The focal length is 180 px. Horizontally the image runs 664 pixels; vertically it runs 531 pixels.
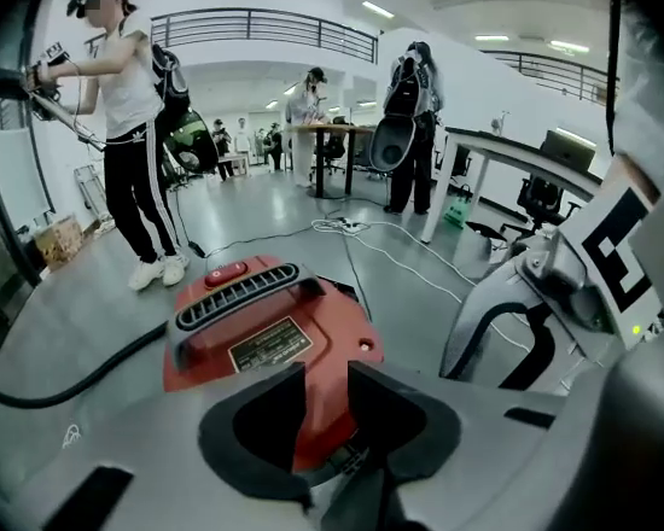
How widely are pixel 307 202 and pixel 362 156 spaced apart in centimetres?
283.5

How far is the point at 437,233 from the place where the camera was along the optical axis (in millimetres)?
1438

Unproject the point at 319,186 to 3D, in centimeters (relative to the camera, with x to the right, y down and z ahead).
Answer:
(-14.7, -93.7, 206.2)

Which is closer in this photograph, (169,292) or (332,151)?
(169,292)

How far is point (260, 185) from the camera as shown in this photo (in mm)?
2804

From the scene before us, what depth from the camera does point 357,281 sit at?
2.947ft

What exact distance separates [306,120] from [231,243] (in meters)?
1.851

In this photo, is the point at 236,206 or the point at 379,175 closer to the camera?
the point at 236,206

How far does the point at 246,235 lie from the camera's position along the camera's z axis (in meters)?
1.283

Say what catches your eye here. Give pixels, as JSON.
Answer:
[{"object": "black handle", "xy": [238, 295]}, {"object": "black hose", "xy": [118, 360]}, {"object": "red vacuum cleaner", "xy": [268, 334]}]

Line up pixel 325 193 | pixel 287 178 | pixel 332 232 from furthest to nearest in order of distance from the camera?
pixel 287 178 → pixel 325 193 → pixel 332 232

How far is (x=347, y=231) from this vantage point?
134.0cm

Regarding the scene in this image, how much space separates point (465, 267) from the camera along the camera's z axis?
3.148 ft

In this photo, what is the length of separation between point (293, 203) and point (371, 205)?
83.9cm

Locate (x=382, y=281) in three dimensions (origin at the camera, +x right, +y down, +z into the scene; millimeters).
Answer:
(255, 82, 905)

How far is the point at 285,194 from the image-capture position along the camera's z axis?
87.88 inches

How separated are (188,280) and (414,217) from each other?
6.212 ft

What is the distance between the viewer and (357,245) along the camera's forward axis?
1186 mm
